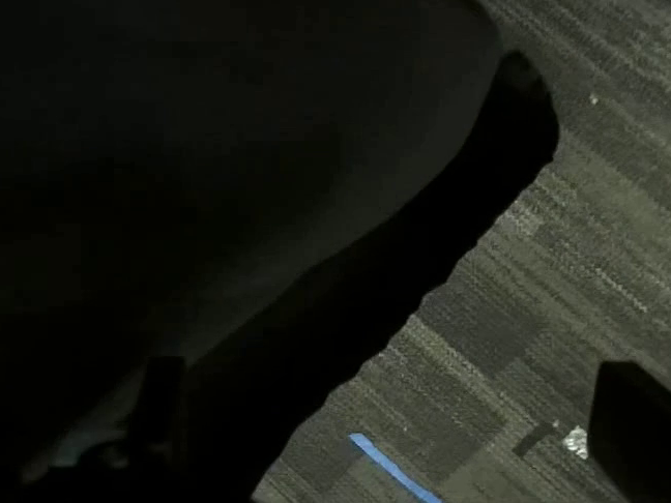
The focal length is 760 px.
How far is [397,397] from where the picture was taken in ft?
5.150

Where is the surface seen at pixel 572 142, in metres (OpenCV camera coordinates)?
(0.417, -0.193, 1.425)

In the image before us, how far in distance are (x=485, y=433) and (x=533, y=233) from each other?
41.0 centimetres

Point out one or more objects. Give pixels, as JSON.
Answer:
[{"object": "curtain", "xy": [51, 117]}]

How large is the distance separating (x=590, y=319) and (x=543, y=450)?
0.913ft

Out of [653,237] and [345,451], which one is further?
[345,451]

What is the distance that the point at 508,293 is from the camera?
1491mm

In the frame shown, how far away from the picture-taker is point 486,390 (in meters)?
1.529

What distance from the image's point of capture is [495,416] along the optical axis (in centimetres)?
153.4

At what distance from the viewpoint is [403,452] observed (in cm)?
158.5

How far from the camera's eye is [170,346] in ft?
0.543

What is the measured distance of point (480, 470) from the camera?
5.108 ft

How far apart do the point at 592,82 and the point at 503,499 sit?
2.684 ft

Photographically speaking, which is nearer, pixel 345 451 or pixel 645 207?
pixel 645 207

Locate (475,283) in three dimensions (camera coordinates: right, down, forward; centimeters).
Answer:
(26.5, 6.2, 149.8)

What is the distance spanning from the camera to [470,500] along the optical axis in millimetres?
1573

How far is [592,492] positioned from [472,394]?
29.0 centimetres
